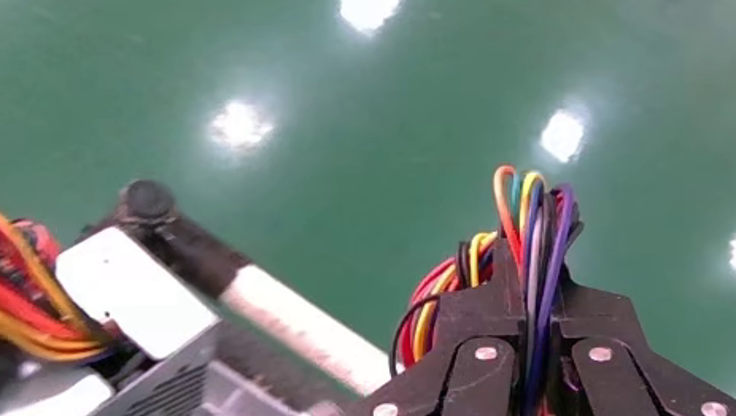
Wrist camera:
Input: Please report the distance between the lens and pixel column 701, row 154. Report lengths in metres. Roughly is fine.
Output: About 2.41 m.
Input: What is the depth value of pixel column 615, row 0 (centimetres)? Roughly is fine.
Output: About 287 cm.
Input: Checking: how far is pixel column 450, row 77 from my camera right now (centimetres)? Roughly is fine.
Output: About 215 cm.
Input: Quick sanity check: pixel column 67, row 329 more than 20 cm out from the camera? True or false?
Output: True.
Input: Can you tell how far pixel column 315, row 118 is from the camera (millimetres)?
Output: About 1848 mm.
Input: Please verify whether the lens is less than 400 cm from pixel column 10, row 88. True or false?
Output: True.
